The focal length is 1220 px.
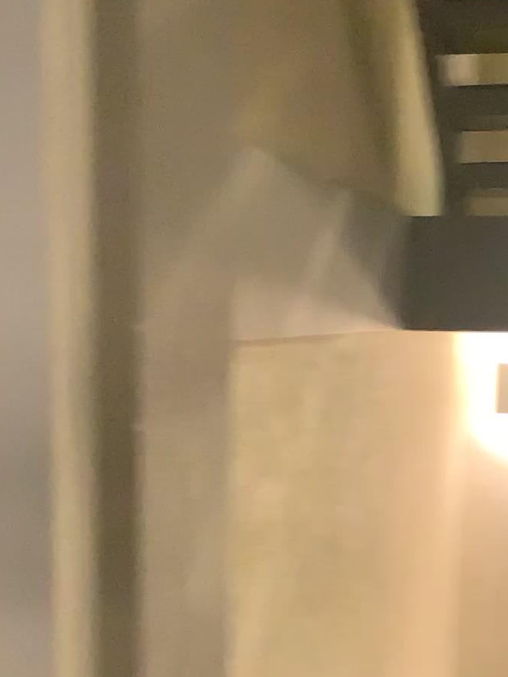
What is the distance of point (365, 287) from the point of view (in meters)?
3.05

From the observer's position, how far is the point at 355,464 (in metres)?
3.24

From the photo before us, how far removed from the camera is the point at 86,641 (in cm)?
173

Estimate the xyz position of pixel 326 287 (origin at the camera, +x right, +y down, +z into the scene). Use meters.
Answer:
(0.16, -0.11, 2.68)

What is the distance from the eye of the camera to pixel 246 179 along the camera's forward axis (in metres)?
2.15

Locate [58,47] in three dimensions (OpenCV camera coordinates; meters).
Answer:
(-0.26, -0.38, 1.69)

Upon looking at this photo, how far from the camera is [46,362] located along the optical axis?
1.69m

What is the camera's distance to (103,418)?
175 centimetres

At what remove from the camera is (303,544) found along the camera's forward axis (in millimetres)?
2753

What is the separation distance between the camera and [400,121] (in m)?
3.42

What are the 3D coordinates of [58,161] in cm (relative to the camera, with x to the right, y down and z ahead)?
(-26, -23, 169)

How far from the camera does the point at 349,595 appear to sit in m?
3.13
